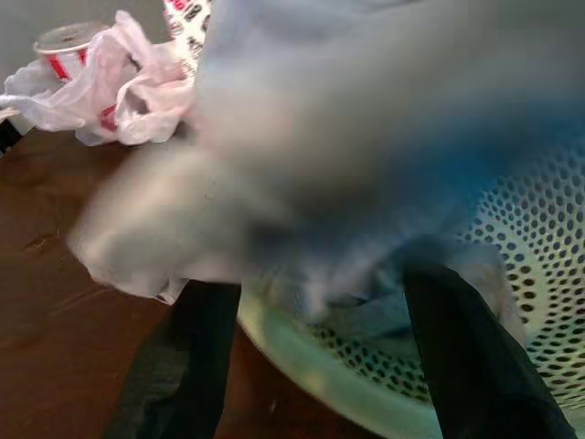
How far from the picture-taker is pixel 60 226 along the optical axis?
0.372 m

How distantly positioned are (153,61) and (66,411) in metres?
0.333

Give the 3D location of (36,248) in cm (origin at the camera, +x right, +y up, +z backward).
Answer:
(-24.5, -2.9, -35.3)

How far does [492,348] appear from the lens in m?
0.067

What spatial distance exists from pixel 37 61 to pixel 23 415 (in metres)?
0.370

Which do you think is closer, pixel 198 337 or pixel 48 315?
pixel 198 337

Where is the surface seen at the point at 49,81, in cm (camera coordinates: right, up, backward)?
(-27.3, 15.2, -41.6)

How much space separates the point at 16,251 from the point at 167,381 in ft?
1.253

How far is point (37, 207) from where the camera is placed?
40.2cm

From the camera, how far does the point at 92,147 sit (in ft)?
1.559

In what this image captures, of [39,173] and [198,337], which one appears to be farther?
[39,173]

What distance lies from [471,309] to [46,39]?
0.520 metres

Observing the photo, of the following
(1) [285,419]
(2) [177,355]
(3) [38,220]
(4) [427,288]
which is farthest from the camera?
(3) [38,220]

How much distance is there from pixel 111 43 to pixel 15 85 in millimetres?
111

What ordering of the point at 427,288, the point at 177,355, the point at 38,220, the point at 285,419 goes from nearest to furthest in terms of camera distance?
the point at 177,355
the point at 427,288
the point at 285,419
the point at 38,220

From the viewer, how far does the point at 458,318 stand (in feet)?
0.248

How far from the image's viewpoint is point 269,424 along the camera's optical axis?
0.695 feet

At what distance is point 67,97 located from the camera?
15.43 inches

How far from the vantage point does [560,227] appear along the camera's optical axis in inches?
8.18

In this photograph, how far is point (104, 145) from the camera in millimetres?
474

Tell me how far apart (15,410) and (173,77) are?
0.319m

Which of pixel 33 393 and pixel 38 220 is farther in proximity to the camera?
pixel 38 220

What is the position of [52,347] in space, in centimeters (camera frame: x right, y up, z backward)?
(-17.7, -9.4, -27.2)
